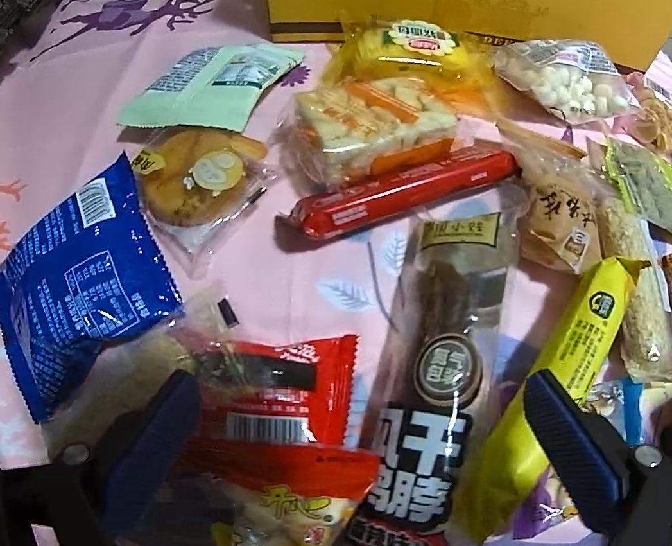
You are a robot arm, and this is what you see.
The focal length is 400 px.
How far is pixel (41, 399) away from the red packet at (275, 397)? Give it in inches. 4.8 in
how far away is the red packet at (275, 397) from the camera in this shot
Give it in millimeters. 140 mm
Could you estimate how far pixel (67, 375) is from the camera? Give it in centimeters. 14.6 cm
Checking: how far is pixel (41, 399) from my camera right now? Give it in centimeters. 14.4 cm
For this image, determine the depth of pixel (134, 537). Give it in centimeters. 13.2 cm
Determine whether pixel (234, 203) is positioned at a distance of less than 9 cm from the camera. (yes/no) No
